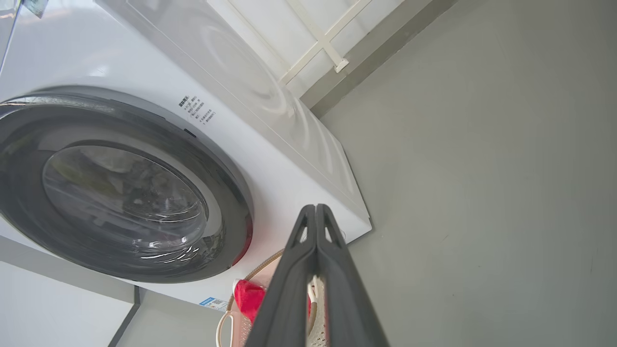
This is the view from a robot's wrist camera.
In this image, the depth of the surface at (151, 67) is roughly 11.8 in.
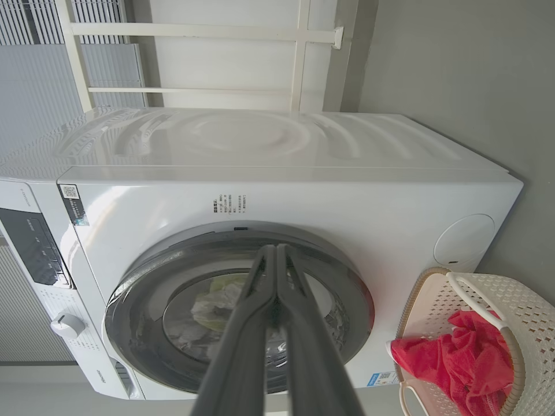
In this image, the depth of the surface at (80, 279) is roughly 17.4 in.
